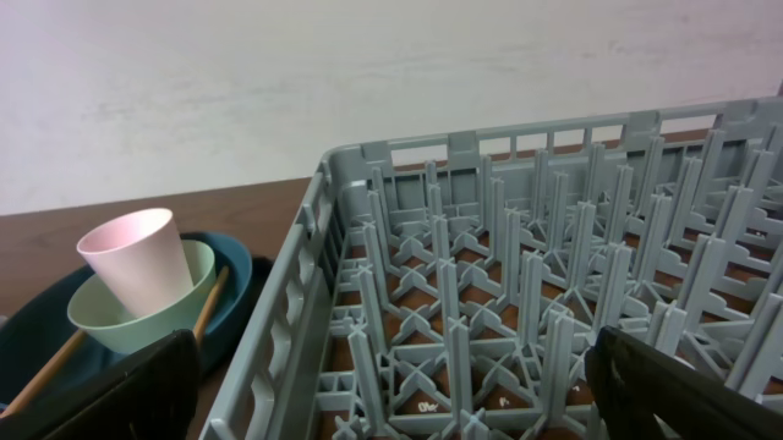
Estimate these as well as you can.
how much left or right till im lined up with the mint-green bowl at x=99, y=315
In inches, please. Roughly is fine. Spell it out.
Left by ten inches

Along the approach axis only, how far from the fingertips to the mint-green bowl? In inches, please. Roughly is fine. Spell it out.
Eight inches

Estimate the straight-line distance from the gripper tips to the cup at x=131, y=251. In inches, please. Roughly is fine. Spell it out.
Twelve inches

